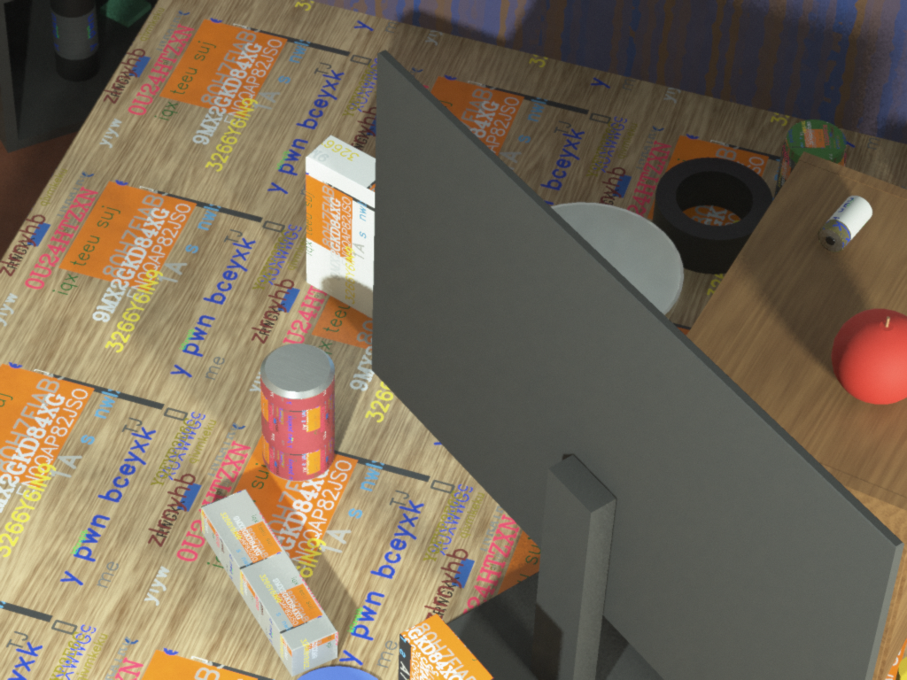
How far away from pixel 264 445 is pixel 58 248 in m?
0.35

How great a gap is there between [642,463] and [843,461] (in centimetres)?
21.7

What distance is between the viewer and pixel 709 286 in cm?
281.0

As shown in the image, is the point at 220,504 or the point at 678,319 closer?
the point at 220,504

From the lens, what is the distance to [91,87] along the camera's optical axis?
392.2 cm

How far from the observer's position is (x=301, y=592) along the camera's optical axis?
8.181 feet

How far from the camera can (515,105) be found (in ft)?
9.76

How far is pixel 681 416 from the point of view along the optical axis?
2.12m

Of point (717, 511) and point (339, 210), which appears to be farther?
point (339, 210)

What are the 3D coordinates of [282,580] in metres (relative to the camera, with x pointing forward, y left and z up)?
(2.502, 0.148, -0.208)

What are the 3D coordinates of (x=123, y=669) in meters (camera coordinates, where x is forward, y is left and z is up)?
(2.479, 0.283, -0.283)

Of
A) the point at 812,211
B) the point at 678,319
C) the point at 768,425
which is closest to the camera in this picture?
the point at 768,425

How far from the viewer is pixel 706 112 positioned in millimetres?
2978

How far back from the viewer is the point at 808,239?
8.226 ft

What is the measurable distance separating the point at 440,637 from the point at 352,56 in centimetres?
90.8

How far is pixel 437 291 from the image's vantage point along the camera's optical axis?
2371 mm

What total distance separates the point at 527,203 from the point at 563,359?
0.446 ft

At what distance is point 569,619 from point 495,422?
6.80 inches

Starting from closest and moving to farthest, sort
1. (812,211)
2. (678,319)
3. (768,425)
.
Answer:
(768,425) < (812,211) < (678,319)

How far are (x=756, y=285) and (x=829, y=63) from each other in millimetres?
516

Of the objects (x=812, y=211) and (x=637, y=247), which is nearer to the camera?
(x=812, y=211)

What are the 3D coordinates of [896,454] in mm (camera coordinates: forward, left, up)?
(2344, -360, -93)

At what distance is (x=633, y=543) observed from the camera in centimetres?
227.4
